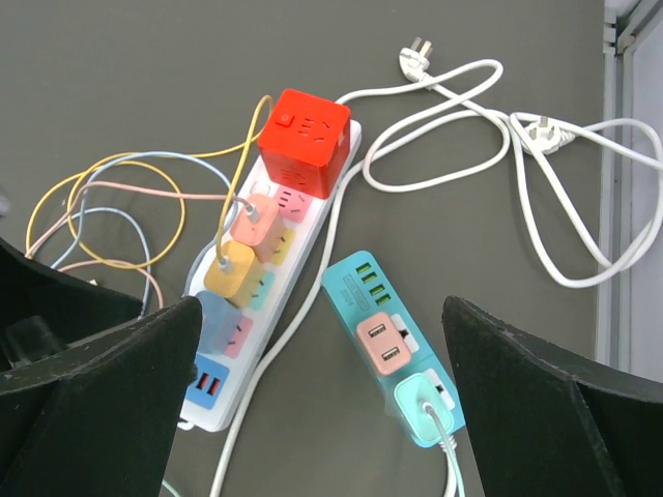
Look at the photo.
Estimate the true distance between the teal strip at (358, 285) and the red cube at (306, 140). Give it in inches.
That's roughly 4.9 inches.

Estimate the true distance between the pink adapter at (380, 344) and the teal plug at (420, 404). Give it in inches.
That's roughly 1.8 inches.

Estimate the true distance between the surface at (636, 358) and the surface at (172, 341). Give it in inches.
That's roughly 16.8 inches.

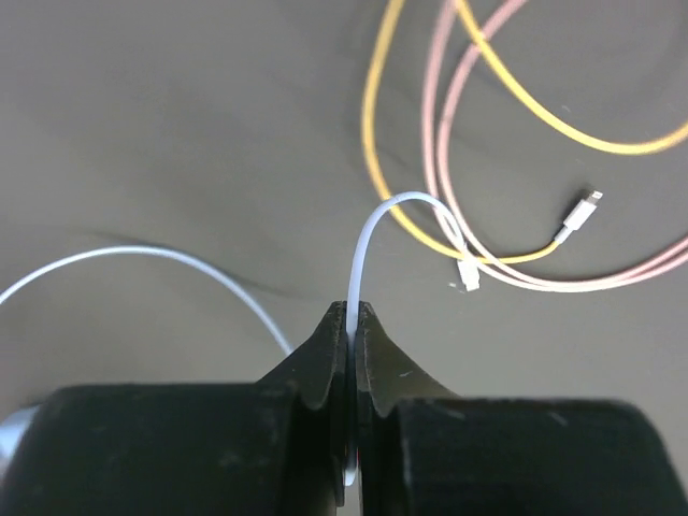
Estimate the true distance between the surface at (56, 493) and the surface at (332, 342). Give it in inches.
That's roughly 3.0 inches.

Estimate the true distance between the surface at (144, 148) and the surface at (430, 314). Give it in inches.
That's roughly 7.0 inches.

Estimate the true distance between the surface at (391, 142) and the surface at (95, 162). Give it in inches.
That's roughly 6.2 inches.

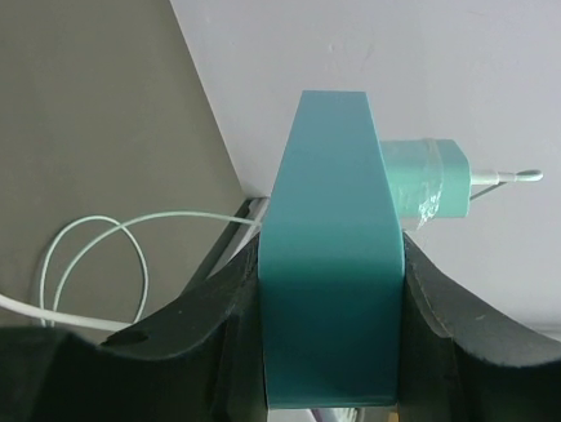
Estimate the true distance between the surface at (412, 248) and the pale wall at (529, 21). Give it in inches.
That's roughly 21.1 inches.

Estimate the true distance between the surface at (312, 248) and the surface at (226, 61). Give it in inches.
That's roughly 24.8 inches.

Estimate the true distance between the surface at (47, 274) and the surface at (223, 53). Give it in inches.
That's roughly 15.0 inches.

